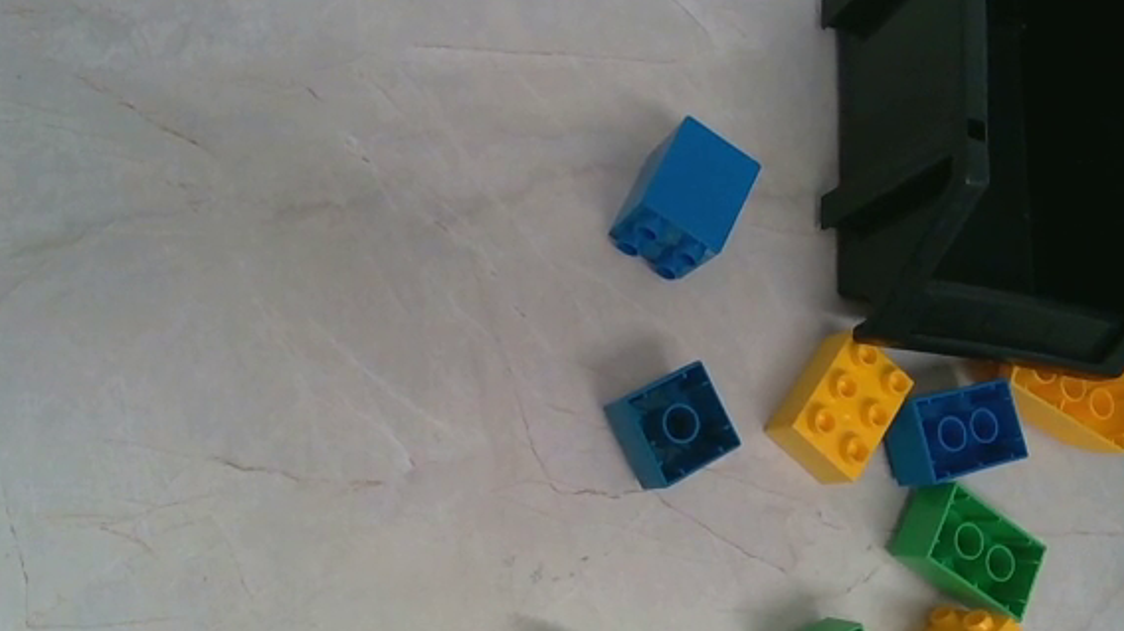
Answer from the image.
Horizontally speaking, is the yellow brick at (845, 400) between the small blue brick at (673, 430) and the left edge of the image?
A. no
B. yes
A
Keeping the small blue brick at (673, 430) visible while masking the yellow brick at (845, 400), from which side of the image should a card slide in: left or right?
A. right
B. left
A
